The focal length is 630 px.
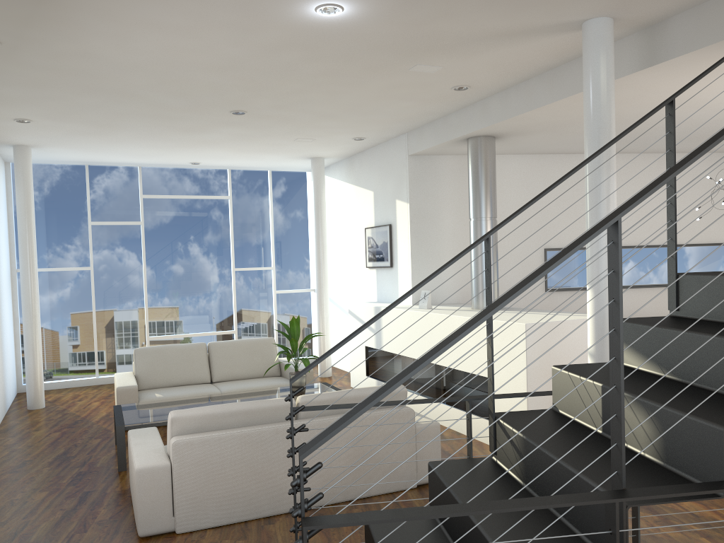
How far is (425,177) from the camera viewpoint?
569cm

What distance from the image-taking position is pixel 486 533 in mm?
1702

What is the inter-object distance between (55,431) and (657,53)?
4860 millimetres

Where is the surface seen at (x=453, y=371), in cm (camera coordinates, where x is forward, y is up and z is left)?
(456, -61, -67)

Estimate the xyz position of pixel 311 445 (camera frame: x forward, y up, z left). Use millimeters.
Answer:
(1353, -339, 109)

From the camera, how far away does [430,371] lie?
4897 millimetres

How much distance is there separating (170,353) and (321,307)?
1.86 m

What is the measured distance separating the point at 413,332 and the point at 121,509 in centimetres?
258

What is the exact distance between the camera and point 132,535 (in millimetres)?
2942

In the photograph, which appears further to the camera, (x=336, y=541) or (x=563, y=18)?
(x=563, y=18)

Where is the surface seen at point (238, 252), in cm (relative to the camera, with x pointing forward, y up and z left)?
(754, 43, 148)

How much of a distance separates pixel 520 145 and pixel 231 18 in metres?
3.10

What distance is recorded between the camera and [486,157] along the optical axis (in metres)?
4.87

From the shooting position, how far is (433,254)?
573 centimetres

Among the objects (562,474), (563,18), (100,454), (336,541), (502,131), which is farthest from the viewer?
(502,131)

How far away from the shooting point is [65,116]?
15.3 feet

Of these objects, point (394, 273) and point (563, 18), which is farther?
point (394, 273)

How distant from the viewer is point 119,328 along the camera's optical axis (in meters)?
7.01

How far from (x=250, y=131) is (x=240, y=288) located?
103 inches

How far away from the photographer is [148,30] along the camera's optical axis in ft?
9.99

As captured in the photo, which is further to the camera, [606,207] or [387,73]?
[387,73]

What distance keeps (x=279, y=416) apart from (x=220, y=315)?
4.47m

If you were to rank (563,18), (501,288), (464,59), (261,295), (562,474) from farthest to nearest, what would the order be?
(261,295), (501,288), (464,59), (563,18), (562,474)
